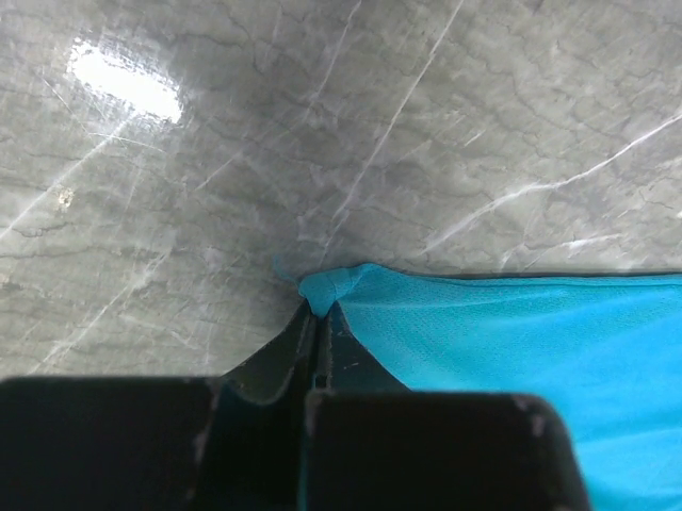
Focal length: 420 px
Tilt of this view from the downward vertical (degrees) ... 37
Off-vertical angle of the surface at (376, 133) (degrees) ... 90
